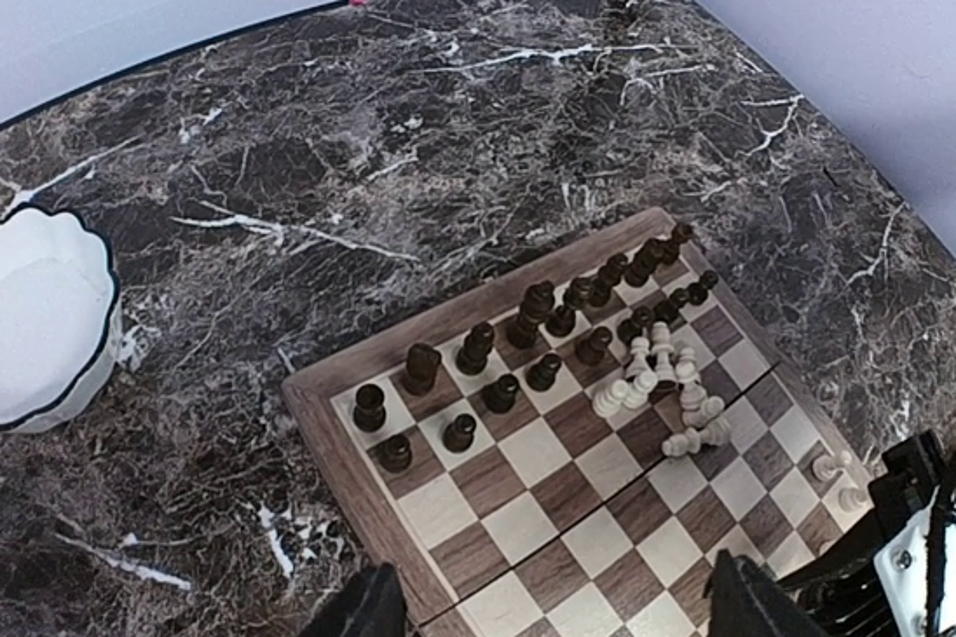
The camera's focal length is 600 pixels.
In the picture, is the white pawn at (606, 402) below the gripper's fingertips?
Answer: no
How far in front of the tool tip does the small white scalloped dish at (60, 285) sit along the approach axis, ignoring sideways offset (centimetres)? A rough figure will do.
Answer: 19
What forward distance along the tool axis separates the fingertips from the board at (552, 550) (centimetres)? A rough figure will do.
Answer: 14
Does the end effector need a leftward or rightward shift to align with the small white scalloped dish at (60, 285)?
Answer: left
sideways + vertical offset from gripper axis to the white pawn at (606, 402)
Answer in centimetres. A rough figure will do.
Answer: right by 3 / down by 11
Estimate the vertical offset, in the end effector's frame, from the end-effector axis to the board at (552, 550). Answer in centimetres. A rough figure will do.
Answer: down by 15
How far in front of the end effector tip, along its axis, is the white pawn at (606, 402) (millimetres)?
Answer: 204
